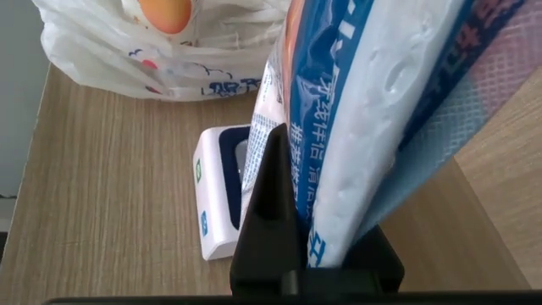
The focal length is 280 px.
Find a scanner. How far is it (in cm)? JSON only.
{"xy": [222, 199], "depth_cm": 19.6}
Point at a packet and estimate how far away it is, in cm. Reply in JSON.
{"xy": [364, 127], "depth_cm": 5.0}
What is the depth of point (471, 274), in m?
0.299
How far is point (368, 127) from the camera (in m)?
0.049
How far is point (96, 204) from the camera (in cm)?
21.5
